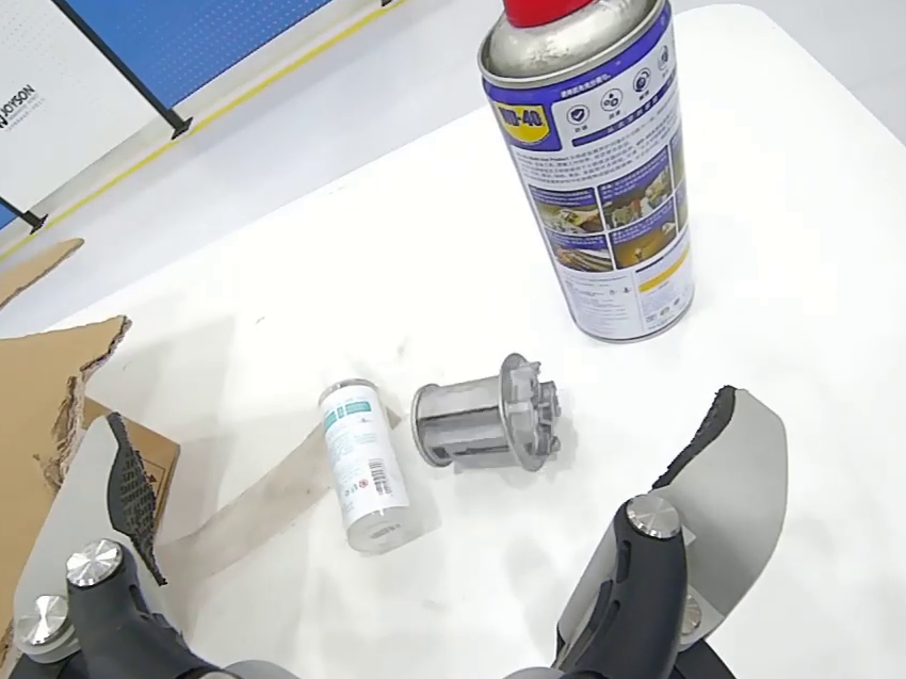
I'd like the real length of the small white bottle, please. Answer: It measures roughly 10.1 cm.
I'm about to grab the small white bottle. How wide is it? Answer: Approximately 3.7 cm.
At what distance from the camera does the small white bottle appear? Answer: Maybe 27.6 cm.
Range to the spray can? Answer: Around 18.2 cm.
